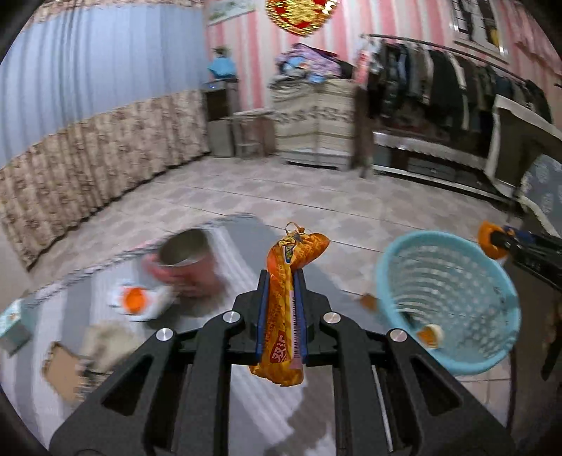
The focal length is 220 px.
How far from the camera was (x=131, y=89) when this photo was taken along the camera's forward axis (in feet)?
5.201

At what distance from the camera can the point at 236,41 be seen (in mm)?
2020

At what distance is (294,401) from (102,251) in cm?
160.3

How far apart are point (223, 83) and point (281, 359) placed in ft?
9.135

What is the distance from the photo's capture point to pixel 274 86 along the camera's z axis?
69.99 inches

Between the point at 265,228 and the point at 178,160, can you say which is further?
the point at 178,160

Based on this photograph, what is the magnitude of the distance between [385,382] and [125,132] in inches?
102.96

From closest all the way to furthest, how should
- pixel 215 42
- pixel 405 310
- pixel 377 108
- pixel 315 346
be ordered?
pixel 315 346, pixel 405 310, pixel 377 108, pixel 215 42

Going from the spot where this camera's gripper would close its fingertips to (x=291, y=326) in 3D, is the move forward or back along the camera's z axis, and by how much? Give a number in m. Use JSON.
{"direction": "back", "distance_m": 0.038}

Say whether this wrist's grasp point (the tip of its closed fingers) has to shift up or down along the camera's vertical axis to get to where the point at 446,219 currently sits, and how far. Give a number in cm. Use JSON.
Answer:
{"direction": "up", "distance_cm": 6.2}

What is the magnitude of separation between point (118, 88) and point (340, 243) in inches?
99.76

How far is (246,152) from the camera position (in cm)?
257.0

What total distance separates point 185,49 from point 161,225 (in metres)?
2.355

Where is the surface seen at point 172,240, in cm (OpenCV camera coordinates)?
(-14.3, 2.3, 26.1)

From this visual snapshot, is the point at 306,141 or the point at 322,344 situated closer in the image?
the point at 322,344

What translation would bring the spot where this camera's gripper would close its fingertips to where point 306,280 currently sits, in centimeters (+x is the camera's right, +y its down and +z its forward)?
(3.4, 4.1, 15.0)

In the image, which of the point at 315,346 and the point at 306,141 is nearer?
the point at 315,346

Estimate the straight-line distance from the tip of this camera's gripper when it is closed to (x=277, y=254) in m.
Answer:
0.017

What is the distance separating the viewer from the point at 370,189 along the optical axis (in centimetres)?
160.6

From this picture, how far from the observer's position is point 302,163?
211.8cm

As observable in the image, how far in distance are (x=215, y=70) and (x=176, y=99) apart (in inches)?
23.41

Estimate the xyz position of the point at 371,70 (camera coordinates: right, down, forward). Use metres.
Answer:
(0.738, -1.251, 1.335)

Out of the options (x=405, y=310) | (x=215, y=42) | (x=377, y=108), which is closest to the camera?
(x=405, y=310)

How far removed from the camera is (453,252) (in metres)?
0.294

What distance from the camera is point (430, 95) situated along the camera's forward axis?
3.892 ft

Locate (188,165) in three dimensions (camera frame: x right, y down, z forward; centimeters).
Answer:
(-121.1, -76.0, 258.1)

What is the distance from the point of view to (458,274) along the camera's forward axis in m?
0.294
